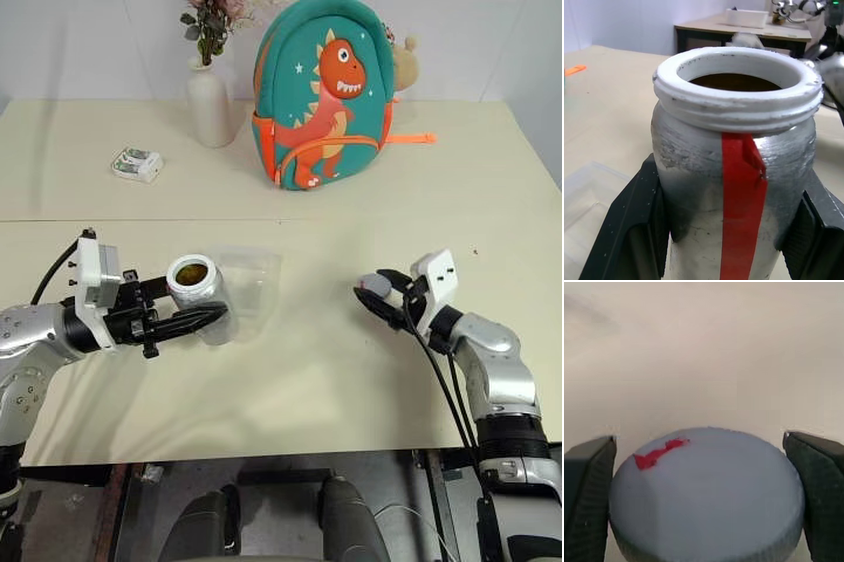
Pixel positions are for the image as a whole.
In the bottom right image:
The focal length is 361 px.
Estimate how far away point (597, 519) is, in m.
0.076
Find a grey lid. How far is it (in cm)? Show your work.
Location: (705, 507)
Opposite edges: (609, 509), (804, 509)
Apparent span = 804 − 609 = 195 px
True span ≈ 4.3 cm
Depth = focal length × true span ÷ apparent span = 361 × 4.3 ÷ 195 = 8.0 cm
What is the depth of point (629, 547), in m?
0.074
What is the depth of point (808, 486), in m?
0.083
